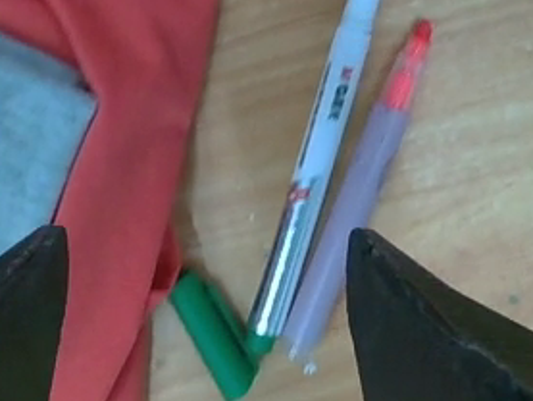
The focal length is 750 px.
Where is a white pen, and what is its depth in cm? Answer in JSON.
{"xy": [353, 39], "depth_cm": 20.6}
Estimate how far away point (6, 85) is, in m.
0.199
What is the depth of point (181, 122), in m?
0.213
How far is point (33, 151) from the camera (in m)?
0.200
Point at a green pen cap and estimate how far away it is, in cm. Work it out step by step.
Location: (210, 322)
Edges: (184, 272), (247, 389)
Size in the image = √((247 − 184)² + (389 − 272)²) = 133 px
Physical size ≈ 4.1 cm
Depth = focal length × physical size ÷ size in the image = 750 × 4.1 ÷ 133 = 23.1 cm
